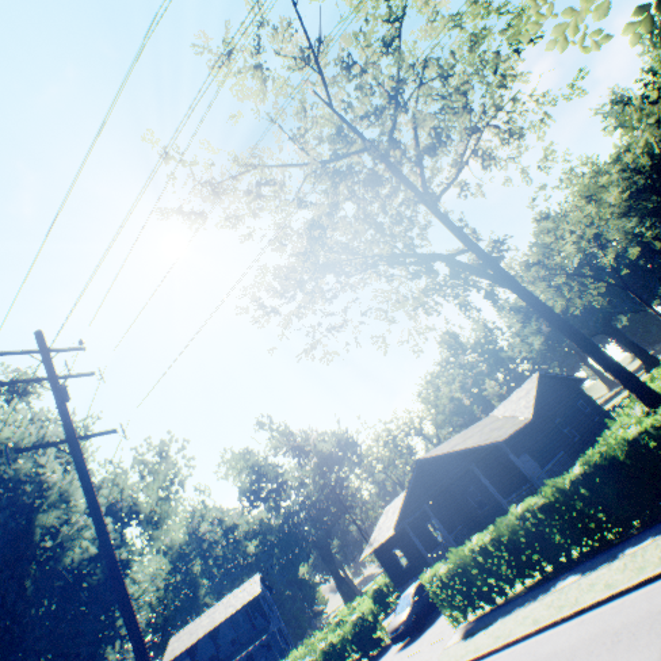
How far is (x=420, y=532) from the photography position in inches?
1467

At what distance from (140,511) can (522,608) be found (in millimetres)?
19906

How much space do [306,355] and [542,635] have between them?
12.6 meters

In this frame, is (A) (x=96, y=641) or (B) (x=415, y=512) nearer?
(A) (x=96, y=641)

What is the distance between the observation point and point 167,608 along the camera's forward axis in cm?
7898

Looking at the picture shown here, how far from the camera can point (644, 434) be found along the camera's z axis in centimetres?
1452

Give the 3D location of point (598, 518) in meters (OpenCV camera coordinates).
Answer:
(8.53, 5.90, 15.34)

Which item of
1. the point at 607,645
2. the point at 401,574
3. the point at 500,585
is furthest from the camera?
the point at 401,574

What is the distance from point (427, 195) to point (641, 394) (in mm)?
10717

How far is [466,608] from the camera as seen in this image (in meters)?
19.2

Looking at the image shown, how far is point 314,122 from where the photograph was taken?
16.2 metres

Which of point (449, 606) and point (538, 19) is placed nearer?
point (538, 19)

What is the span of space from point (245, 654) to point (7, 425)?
35.1m

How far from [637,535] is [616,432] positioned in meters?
3.86

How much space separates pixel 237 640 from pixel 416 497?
1188 inches

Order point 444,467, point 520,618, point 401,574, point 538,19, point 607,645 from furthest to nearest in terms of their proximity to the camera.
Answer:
point 401,574 > point 444,467 > point 520,618 > point 607,645 > point 538,19

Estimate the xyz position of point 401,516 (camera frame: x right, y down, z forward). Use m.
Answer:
(4.72, 12.61, 31.84)

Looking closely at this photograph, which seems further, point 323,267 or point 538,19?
point 323,267

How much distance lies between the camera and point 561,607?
526 inches

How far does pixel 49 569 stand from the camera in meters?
18.1

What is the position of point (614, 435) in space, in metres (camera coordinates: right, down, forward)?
(10.08, 3.61, 16.81)

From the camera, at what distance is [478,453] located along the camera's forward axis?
89.4 ft

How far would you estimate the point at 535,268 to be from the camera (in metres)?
69.5
